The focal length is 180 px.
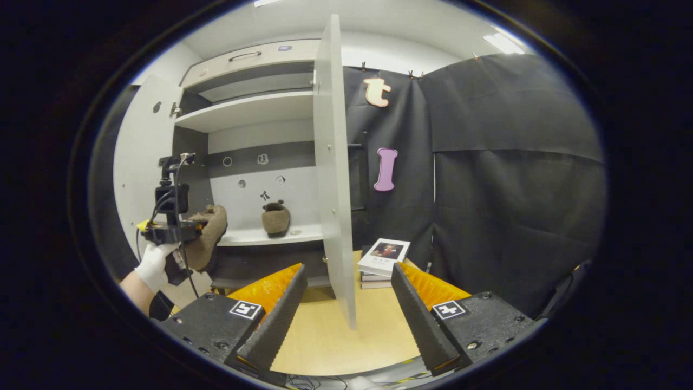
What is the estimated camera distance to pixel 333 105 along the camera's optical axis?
180mm

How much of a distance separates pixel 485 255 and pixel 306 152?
1.13 metres

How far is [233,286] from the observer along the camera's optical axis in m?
0.42

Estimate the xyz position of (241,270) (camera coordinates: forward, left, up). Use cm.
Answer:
(53.4, 41.9, -31.9)

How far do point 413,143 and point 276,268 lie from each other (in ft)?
3.61

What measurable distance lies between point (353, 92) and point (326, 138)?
92.5 centimetres

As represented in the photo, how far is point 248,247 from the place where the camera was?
2.230 ft

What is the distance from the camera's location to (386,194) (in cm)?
105.5

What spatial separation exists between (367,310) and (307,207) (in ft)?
1.77

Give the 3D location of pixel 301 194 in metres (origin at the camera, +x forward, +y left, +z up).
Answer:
(0.727, 0.199, 0.022)

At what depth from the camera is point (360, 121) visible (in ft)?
3.04

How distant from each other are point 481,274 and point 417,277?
3.471 ft

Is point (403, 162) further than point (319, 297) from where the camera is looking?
Yes

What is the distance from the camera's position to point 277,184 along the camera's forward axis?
692 mm

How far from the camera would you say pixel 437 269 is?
112.4 cm

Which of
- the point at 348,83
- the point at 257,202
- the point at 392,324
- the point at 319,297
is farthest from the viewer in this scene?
the point at 348,83

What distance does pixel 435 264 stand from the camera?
1146 millimetres

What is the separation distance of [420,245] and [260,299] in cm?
130.3

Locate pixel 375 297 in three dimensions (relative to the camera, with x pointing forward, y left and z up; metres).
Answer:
(0.551, -0.108, -0.427)

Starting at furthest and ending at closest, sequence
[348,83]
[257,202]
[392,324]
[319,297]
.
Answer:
[348,83]
[257,202]
[319,297]
[392,324]

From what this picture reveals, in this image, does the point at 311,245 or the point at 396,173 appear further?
the point at 396,173

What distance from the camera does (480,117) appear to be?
58.7 cm

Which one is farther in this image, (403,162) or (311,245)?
(403,162)
